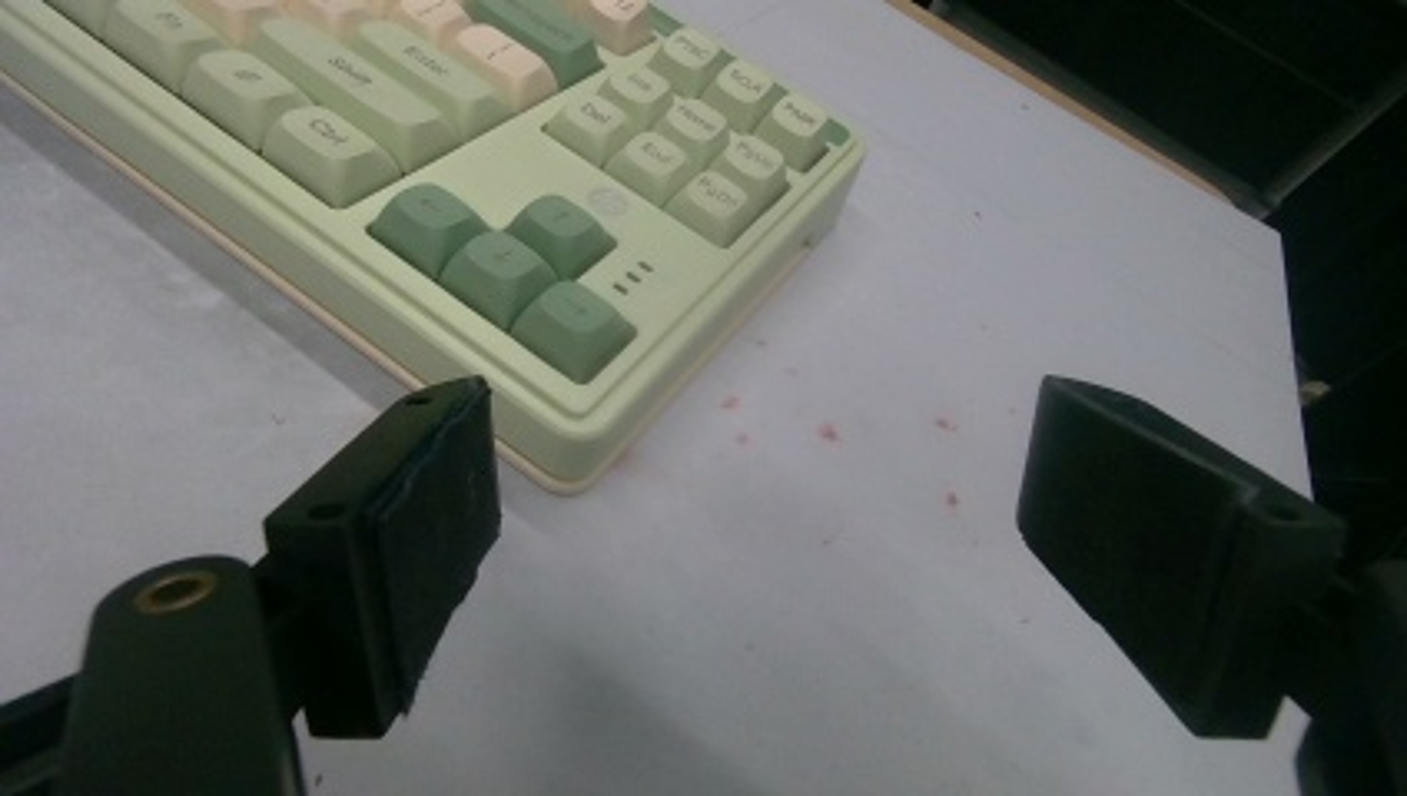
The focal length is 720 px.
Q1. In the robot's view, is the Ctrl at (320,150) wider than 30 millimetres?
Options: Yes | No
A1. No

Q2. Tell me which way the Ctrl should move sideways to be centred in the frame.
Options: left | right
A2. right

